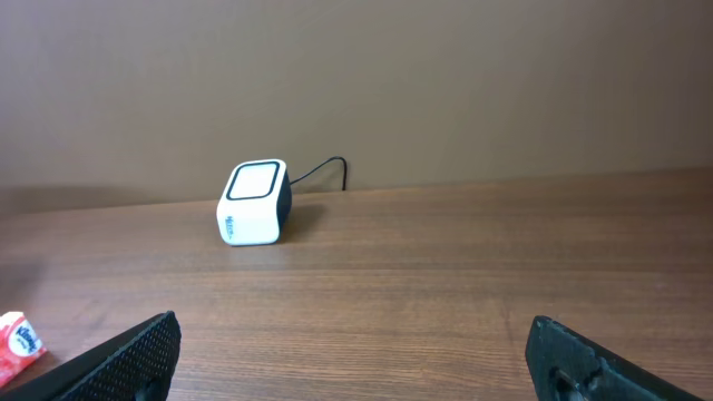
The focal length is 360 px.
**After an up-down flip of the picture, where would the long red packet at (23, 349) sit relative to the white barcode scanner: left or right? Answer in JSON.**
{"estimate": "left"}

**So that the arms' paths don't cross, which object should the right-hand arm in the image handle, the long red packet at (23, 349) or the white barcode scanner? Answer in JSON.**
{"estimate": "the white barcode scanner"}

